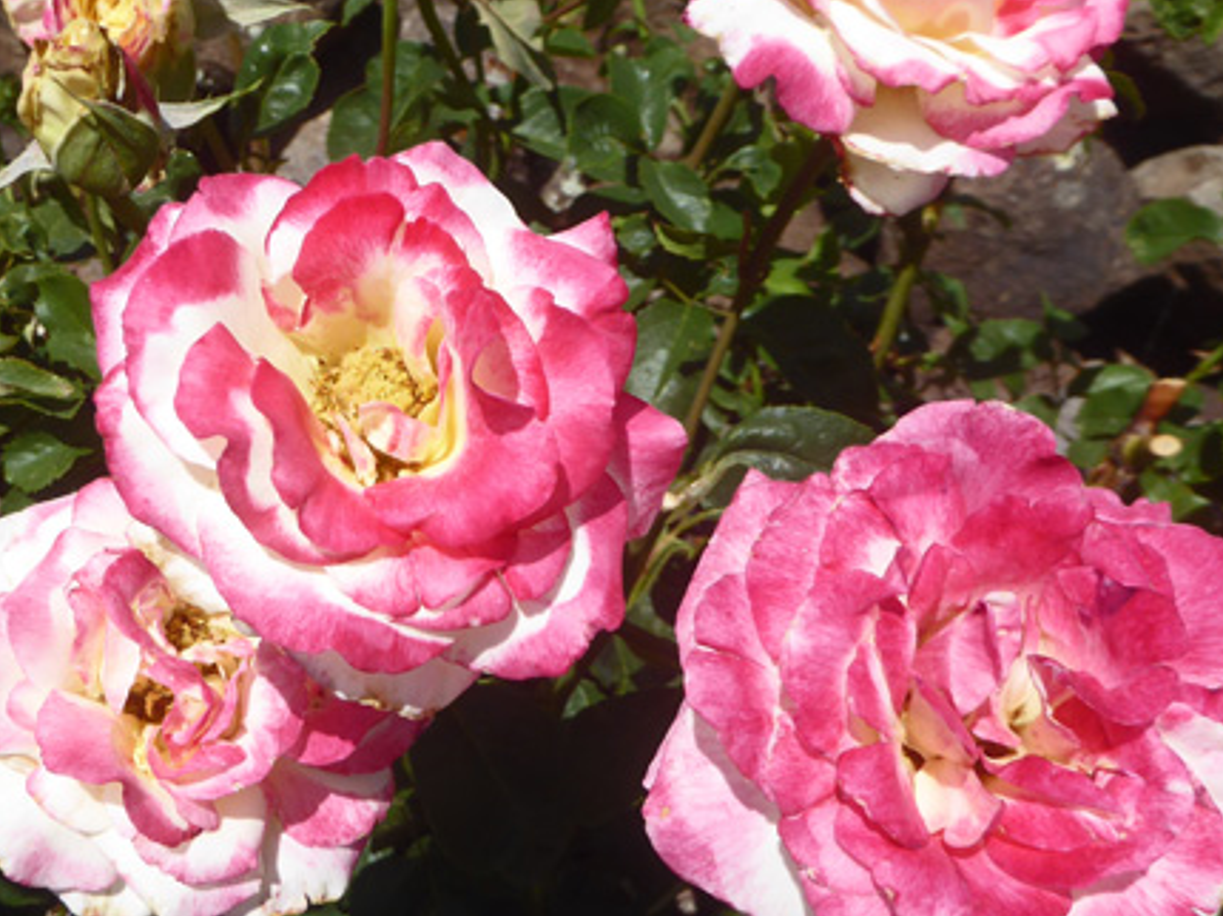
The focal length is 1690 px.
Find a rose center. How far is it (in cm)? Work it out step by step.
Location: (376, 411)
Opposite edges: (339, 359), (410, 470)
Size in the image = sqrt((410 - 339)^2 + (470 - 359)^2) = 132 px
True size: about 1.9 cm
Distance = focal length * true size / size in the image = 1690 * 1.9 / 132 = 24.3 cm
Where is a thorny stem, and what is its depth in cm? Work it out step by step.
Location: (732, 317)
Opposite edges: (629, 601), (817, 140)
Size in the image = sqrt((817 - 629)^2 + (601 - 140)^2) = 498 px
True size: about 9.3 cm
Distance = focal length * true size / size in the image = 1690 * 9.3 / 498 = 31.6 cm
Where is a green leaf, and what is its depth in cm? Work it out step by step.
Location: (669, 354)
Opposite edges: (658, 408), (681, 302)
Size in the image = sqrt((681 - 658)^2 + (408 - 302)^2) = 108 px
True size: about 2.1 cm
Distance = focal length * true size / size in the image = 1690 * 2.1 / 108 = 32.9 cm
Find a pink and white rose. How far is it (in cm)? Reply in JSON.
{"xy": [974, 721], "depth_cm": 23.9}
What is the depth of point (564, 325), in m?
0.23
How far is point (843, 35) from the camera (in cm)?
26.7
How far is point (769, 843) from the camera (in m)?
0.24
